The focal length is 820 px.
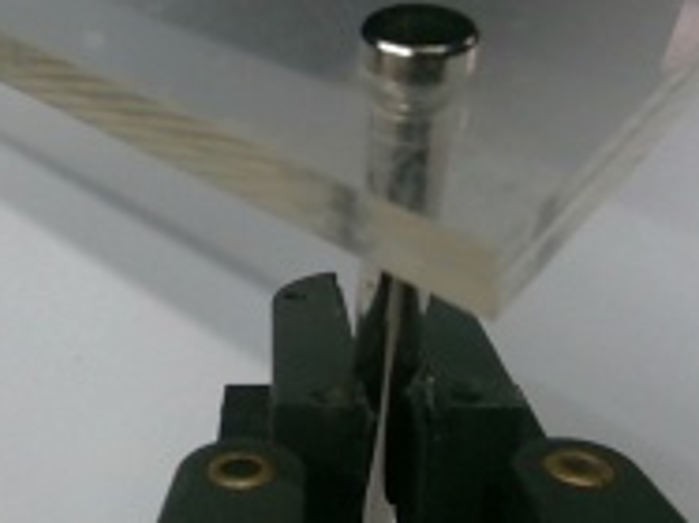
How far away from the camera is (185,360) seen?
16.1 centimetres

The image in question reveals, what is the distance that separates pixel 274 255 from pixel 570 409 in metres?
0.068

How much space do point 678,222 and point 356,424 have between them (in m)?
0.114

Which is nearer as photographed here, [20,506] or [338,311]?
[338,311]

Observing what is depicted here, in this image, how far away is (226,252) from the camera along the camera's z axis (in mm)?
177

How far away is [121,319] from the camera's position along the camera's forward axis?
0.170 meters

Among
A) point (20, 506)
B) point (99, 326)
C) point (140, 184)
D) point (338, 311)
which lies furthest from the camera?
point (140, 184)

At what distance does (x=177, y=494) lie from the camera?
0.065 meters

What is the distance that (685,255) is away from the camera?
0.161 m

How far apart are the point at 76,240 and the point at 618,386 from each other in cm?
12.1

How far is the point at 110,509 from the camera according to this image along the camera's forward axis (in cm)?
14.3

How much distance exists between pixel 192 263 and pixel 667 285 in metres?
0.096

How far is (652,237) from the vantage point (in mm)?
164

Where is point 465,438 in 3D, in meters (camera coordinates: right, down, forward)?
(0.010, 0.016, 0.075)

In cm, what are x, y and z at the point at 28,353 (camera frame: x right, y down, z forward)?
(-6.9, 2.0, 16.8)

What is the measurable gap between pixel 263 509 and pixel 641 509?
1.18 inches

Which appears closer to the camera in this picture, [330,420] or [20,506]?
[330,420]

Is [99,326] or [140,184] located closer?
[99,326]

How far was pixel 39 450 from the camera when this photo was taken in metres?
0.153

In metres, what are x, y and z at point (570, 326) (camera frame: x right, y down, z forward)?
(0.041, 0.012, 0.154)

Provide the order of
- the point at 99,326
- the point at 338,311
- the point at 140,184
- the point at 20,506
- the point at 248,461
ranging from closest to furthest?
the point at 248,461, the point at 338,311, the point at 20,506, the point at 99,326, the point at 140,184

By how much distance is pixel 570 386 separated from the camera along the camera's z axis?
147 mm

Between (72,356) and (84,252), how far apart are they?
0.029m
